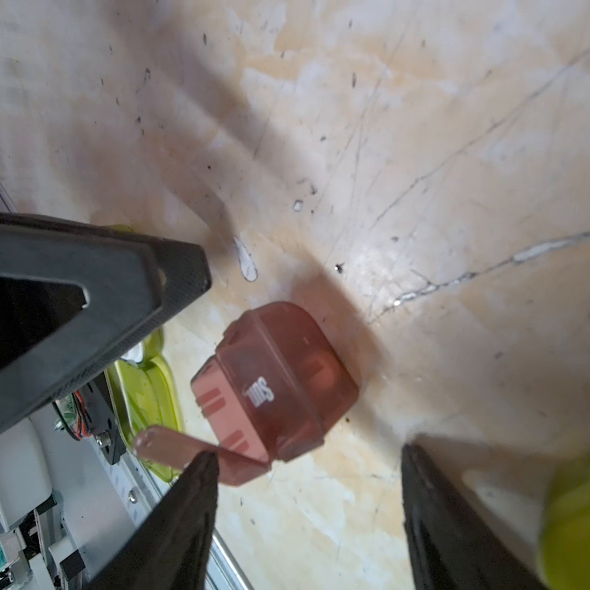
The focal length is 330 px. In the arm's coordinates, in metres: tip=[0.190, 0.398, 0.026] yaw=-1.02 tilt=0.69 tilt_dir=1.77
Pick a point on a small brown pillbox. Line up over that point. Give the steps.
Small brown pillbox: pixel (275, 377)
Where the gripper would land: (346, 438)
Error right in the image ~ -0.009 m
Error up in the image ~ 0.027 m
Image right, in the arm's axes = (cos(yaw), sin(yaw)) = (cos(-1.02), sin(-1.02)) = (0.523, -0.852)
Image up, in the arm's axes = (-sin(yaw), cos(yaw)) = (0.852, 0.523)
Move = error right * image right + error up * image up = -0.009 * (0.523, -0.852) + 0.027 * (0.852, 0.523) = (0.018, 0.022) m
Goal = tip + move = (0.190, 0.398) + (0.018, 0.022) = (0.208, 0.420) m
Length of the move = sqrt(0.018**2 + 0.022**2) = 0.028 m
Lined up to begin with (within 0.02 m)? 0.028 >= 0.02, so no
